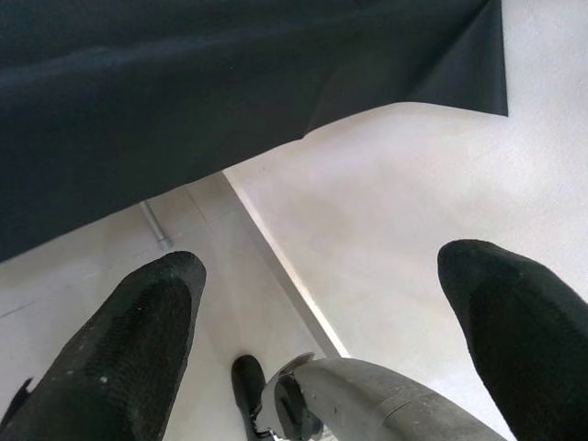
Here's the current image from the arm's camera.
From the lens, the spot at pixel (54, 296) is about 0.673m away.
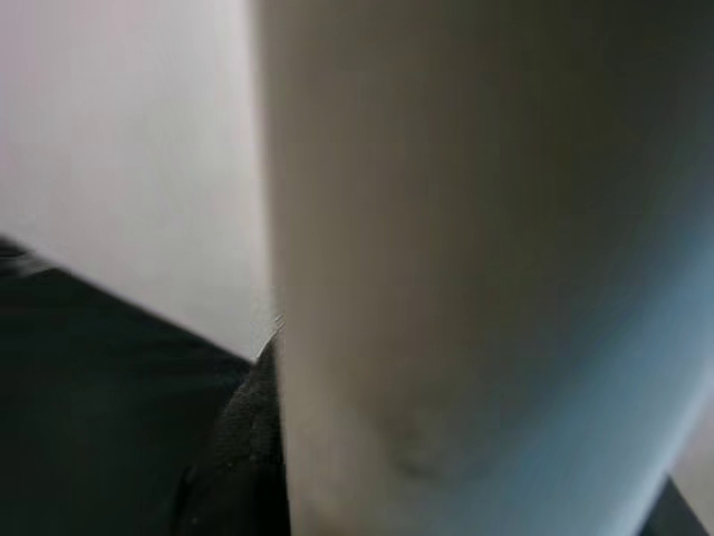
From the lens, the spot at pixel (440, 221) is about 0.092m away.
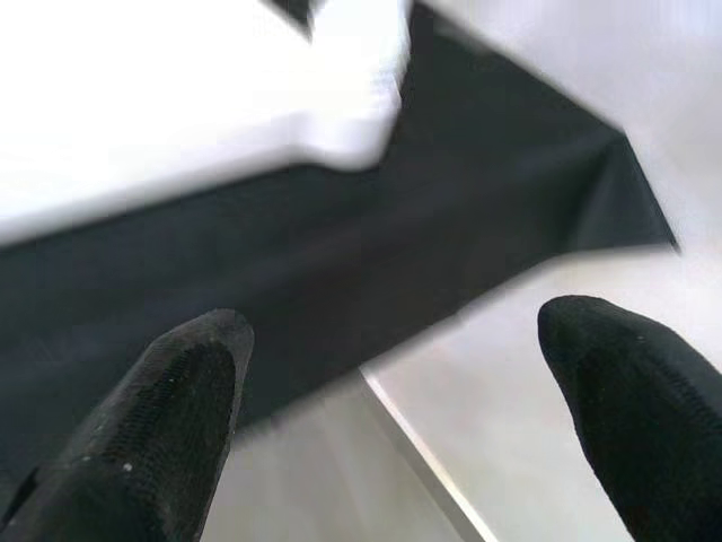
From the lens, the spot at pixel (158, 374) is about 0.070m away.
